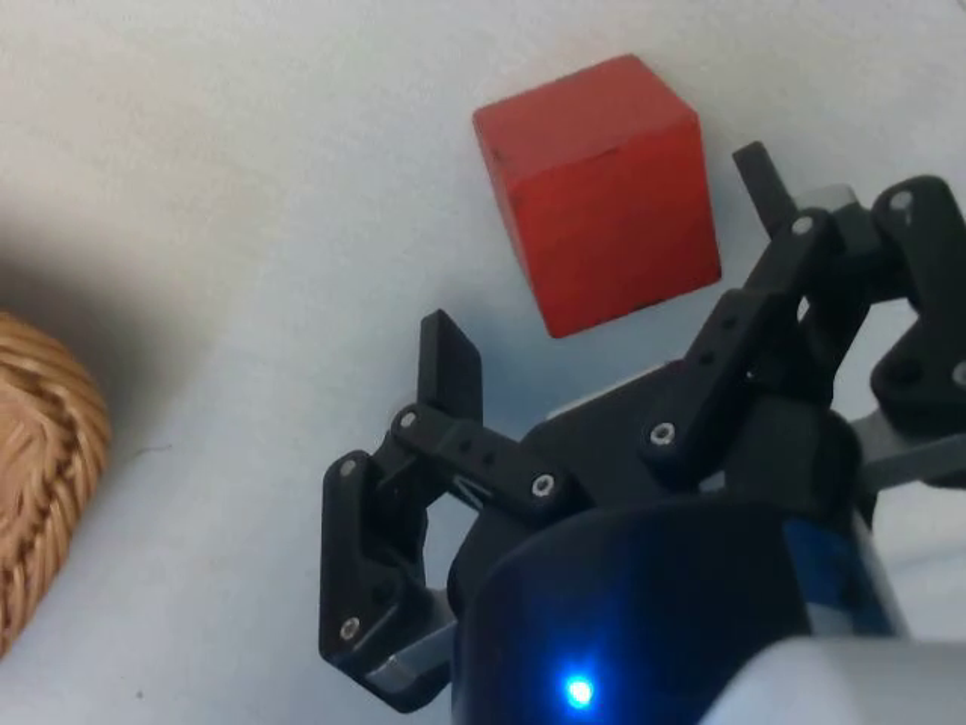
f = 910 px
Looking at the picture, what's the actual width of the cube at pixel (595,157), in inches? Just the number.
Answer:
1.9
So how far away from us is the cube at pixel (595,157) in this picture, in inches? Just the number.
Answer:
8.5
